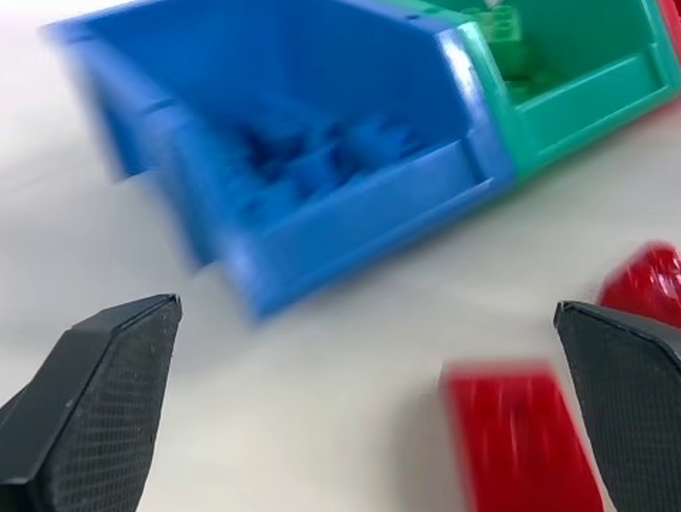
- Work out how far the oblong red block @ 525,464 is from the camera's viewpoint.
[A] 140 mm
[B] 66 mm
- [A] 140 mm
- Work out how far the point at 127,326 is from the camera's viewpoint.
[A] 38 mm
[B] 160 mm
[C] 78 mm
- [C] 78 mm
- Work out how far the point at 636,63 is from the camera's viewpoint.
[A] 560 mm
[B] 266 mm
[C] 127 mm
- [B] 266 mm
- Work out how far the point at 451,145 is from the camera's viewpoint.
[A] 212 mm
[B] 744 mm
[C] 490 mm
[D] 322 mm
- [A] 212 mm
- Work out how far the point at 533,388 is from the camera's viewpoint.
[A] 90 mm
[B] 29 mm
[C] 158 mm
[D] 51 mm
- [C] 158 mm
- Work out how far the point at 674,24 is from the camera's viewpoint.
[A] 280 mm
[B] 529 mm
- [A] 280 mm
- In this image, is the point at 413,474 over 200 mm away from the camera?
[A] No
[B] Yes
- [A] No
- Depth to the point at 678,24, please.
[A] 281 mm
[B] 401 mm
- [A] 281 mm
